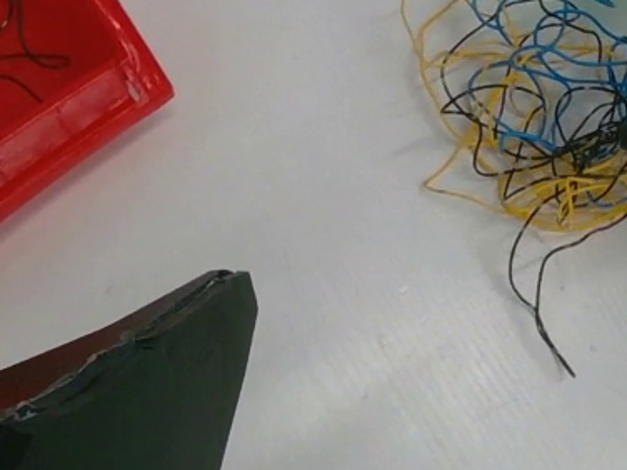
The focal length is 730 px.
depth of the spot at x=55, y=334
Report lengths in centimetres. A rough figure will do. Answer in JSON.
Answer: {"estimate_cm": 33}
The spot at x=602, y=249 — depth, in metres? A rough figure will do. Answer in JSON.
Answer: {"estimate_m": 0.35}
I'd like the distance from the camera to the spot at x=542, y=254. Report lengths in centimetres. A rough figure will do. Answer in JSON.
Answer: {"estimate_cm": 35}
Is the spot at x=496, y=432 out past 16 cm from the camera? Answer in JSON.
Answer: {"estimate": true}
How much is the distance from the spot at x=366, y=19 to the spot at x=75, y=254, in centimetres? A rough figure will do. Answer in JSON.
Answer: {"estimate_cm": 18}
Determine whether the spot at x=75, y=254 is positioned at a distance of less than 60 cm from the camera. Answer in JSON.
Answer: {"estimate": true}
